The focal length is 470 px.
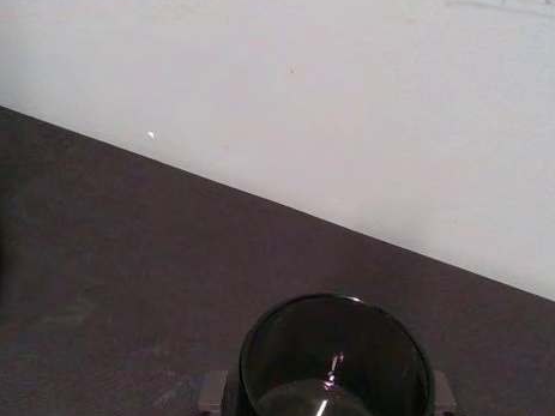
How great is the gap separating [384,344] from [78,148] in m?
0.29

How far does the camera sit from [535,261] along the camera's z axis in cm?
28.4

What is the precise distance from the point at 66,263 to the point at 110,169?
3.96 inches

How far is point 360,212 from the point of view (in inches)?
12.50

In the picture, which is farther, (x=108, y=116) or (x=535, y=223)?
(x=108, y=116)

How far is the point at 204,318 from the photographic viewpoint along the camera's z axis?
0.25 meters

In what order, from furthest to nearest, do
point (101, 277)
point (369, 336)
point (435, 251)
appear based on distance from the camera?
1. point (435, 251)
2. point (101, 277)
3. point (369, 336)

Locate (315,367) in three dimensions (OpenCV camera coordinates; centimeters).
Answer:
(1.6, 6.7, 19.3)

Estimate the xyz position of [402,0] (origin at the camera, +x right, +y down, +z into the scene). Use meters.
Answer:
(0.063, -0.105, 0.243)

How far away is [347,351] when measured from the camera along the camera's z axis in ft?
0.62

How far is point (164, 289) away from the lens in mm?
264

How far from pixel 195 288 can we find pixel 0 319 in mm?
96

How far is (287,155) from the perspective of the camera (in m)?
0.32

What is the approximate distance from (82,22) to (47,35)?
3.7 centimetres

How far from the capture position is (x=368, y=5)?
25.1 centimetres

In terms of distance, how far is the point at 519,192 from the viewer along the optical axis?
0.27 meters

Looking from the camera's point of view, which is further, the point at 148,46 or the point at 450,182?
the point at 148,46
